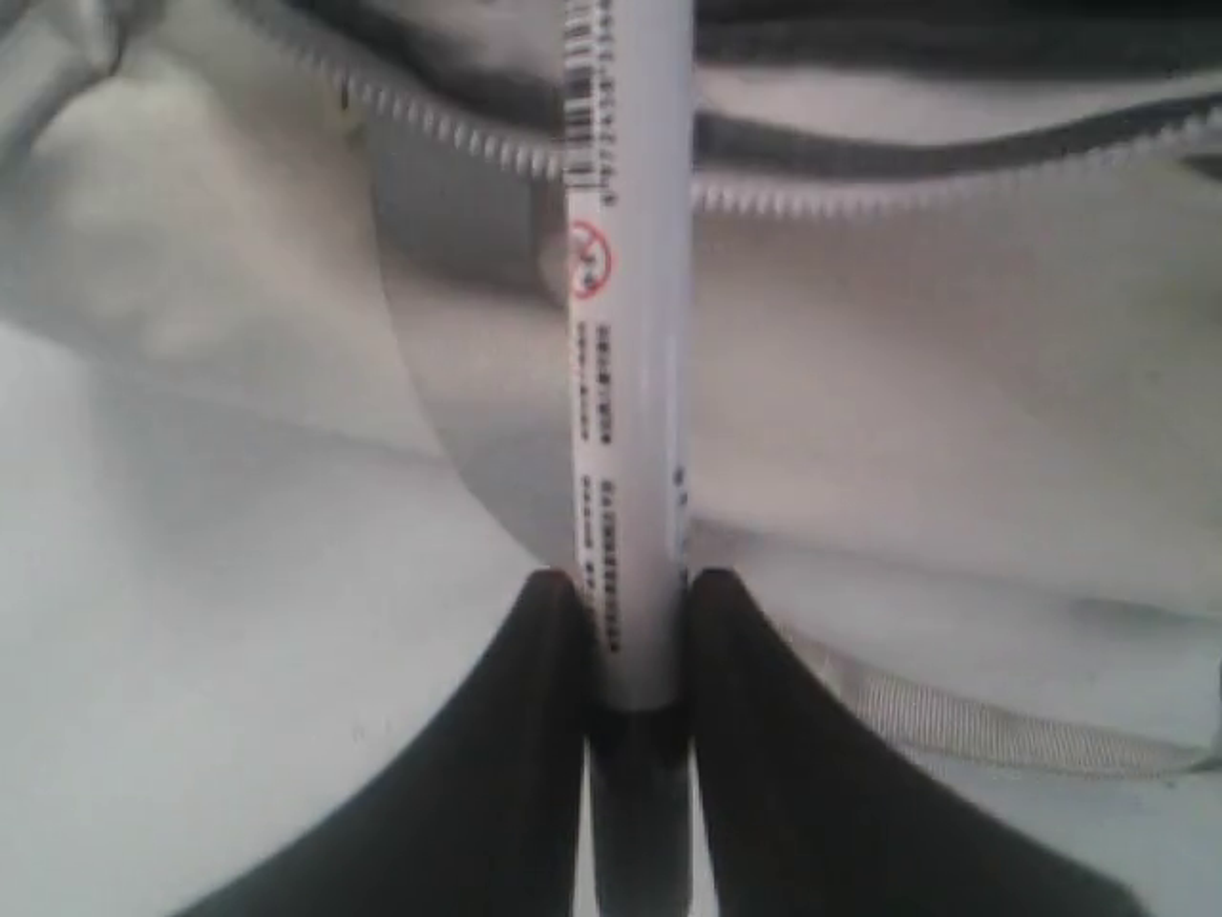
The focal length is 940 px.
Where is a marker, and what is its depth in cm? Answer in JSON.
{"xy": [625, 46], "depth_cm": 10.2}
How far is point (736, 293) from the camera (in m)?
0.23
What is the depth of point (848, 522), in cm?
22.5
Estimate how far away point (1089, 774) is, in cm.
22.7
